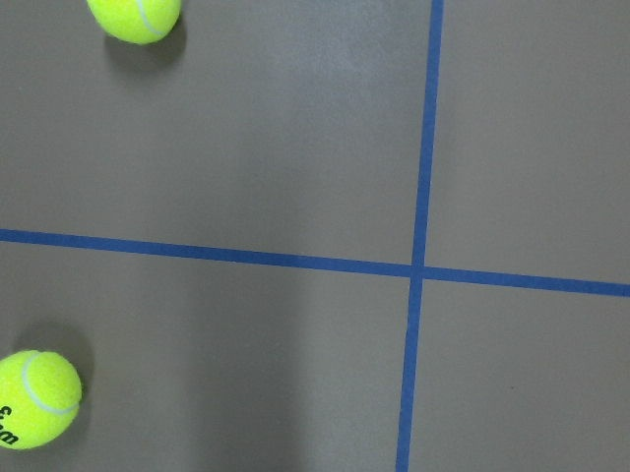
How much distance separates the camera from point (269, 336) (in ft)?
1.211

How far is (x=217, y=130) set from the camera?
37.7 centimetres

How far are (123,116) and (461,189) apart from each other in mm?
286

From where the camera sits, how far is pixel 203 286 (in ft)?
1.221

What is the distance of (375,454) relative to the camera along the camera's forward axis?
363mm

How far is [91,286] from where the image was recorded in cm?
37.5

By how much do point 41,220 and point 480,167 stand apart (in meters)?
0.366

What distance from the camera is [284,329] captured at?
36.9 centimetres

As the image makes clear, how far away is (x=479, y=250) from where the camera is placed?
36.7 cm

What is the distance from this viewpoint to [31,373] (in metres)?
0.318

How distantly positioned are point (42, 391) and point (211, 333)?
4.81 inches

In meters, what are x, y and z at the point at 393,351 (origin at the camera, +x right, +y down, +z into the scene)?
(0.063, 0.095, 0.366)

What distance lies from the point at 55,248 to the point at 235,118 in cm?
18.5

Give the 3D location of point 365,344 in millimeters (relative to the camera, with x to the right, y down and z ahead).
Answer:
(41, 89, 367)

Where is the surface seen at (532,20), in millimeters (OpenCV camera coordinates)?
(179, -177, 373)

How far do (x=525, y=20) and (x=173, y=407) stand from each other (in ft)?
1.407

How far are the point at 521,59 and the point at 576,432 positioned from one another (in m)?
0.304

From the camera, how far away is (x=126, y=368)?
37.1cm
